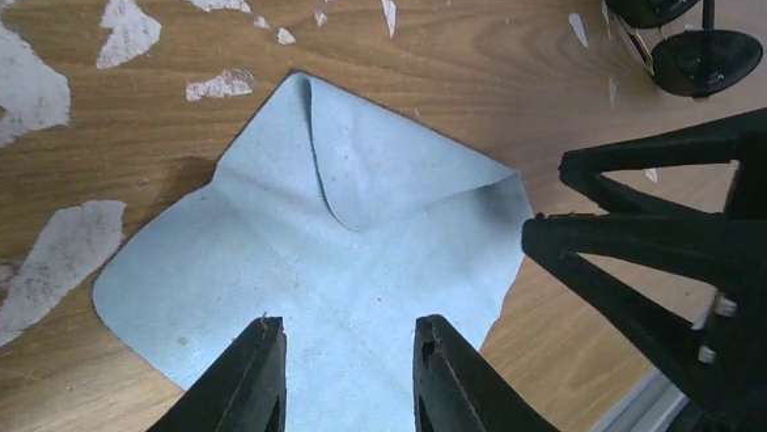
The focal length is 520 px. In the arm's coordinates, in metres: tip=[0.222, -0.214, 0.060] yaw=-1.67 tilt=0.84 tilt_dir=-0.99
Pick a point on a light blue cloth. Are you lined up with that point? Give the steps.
Light blue cloth: at (322, 291)
Going straight down, the gripper lands at: (221, 304)
Gap right in the image ≈ 0.033 m
Gap up in the image ≈ -0.001 m
Image right, in the arm's axes = (cos(yaw), sin(yaw)) = (cos(-1.67), sin(-1.67)) = (-0.099, -0.995)
Image up, in the arm's axes = (-sin(yaw), cos(yaw)) = (0.995, -0.099)
Move = gap right × image right + gap up × image up = 0.033 × (-0.099, -0.995) + (-0.001) × (0.995, -0.099) = (-0.004, -0.033) m
New position = tip + move = (0.222, -0.214) + (-0.004, -0.033) = (0.218, -0.247) m
Distance to move = √((-0.004)² + (-0.033)²) = 0.033 m
Lined up (within 0.02 m)? 0.033 ≥ 0.02, so no
